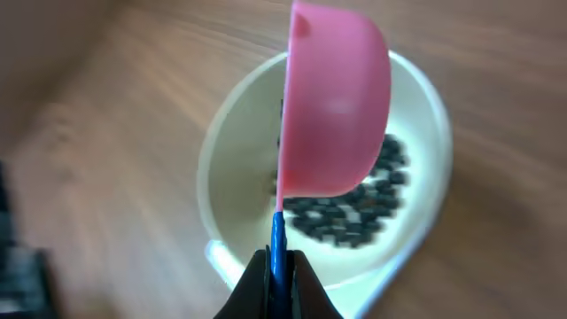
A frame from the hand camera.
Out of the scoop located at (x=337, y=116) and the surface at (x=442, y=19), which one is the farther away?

The surface at (x=442, y=19).

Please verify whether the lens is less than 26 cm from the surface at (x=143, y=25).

No.

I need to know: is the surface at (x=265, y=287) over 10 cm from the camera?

No.

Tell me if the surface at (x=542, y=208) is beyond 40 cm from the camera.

No.

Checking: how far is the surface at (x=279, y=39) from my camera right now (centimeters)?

38.0 cm.

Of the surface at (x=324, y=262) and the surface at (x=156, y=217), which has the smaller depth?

The surface at (x=324, y=262).

